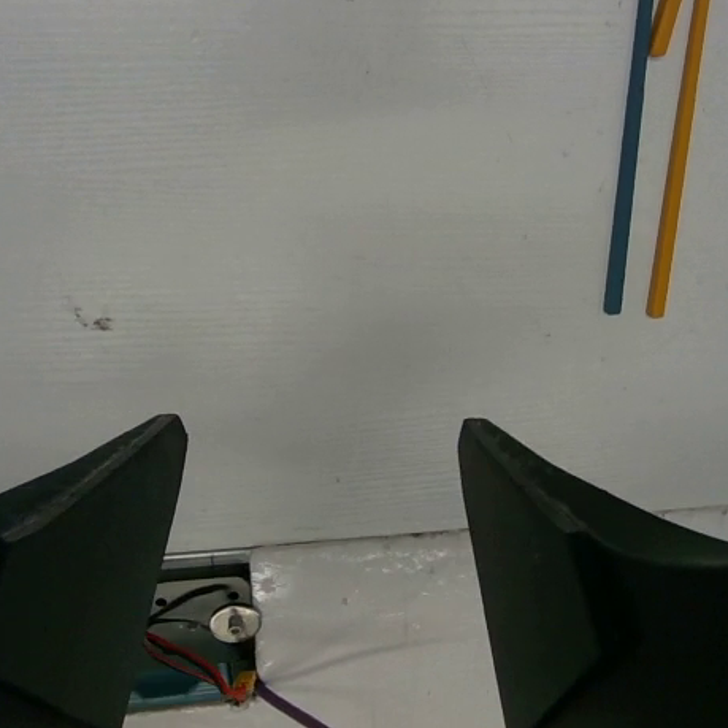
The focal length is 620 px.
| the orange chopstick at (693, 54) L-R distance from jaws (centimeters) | right 15.3 |
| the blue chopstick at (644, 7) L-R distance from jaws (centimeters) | right 12.7 |
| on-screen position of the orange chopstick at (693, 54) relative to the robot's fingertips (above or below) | above |
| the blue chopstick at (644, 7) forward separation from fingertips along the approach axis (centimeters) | 18.5 |
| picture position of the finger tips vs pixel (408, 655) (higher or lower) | higher |
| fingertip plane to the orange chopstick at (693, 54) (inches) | 7.1 |
